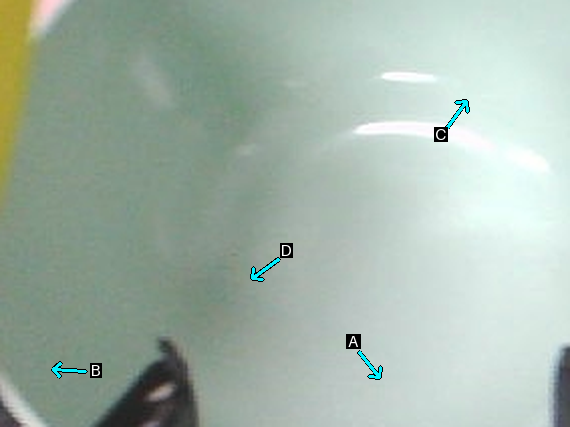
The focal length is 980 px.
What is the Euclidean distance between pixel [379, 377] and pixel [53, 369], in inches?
3.7 inches
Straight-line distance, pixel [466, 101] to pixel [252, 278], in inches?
3.7 inches
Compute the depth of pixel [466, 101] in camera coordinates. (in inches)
13.0 inches
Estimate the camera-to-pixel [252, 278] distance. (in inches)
13.2 inches
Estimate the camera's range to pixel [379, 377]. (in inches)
11.9 inches
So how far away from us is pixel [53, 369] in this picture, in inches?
11.0 inches
